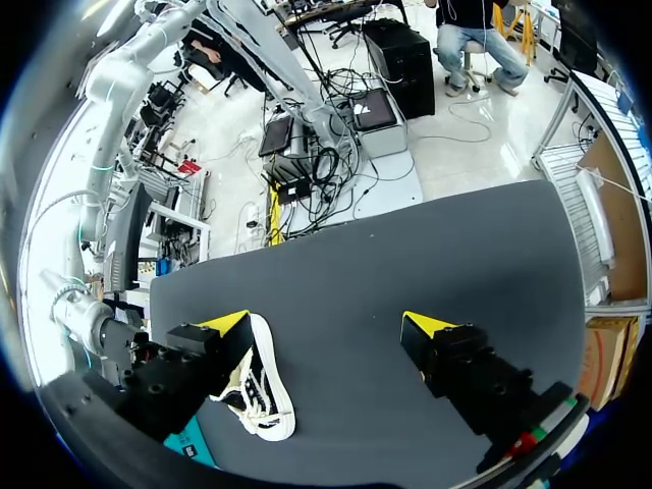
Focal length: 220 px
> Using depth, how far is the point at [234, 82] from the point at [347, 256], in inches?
Roughly 143.3 in.
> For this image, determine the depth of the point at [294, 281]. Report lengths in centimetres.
Roughly 35.3 cm.
